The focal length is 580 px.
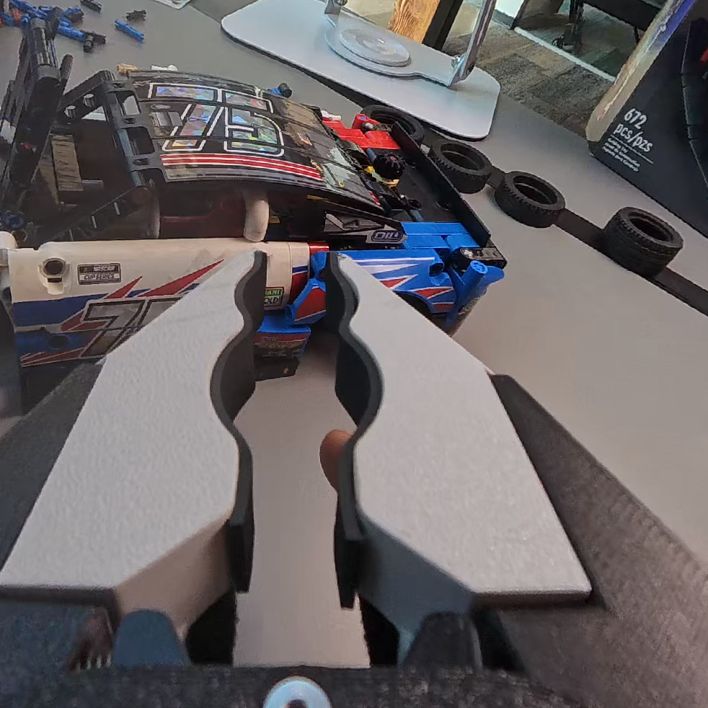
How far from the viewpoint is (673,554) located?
0.07 meters

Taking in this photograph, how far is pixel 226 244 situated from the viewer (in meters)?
0.18

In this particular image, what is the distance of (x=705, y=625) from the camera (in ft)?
0.22

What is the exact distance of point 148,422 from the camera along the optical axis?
0.272ft

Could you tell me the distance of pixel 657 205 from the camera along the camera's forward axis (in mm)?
460

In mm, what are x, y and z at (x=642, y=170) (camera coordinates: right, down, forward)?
(219, -146, 463)

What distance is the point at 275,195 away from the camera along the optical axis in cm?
19.2

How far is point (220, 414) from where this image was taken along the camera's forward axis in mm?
86

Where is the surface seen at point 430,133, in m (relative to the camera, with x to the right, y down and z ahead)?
(0.053, -0.164, 0.420)

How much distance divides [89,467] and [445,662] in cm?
4.9

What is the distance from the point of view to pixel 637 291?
1.176ft

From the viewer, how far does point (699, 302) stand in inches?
14.76

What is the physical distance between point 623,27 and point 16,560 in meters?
4.97

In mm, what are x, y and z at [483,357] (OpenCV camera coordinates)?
(56, 0, 271)
